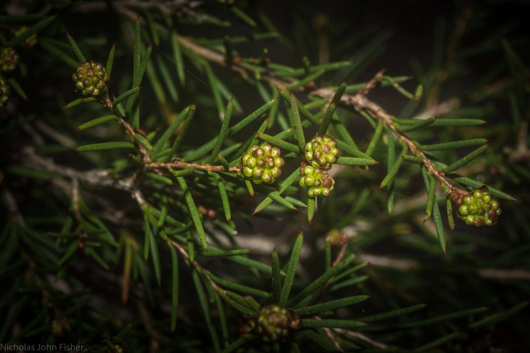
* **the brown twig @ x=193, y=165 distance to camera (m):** 0.062
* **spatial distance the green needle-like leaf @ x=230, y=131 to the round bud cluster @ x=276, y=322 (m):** 0.030
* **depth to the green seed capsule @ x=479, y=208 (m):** 0.055
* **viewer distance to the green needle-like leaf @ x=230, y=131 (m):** 0.060
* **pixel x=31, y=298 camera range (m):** 0.084
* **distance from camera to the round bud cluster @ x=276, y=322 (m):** 0.054
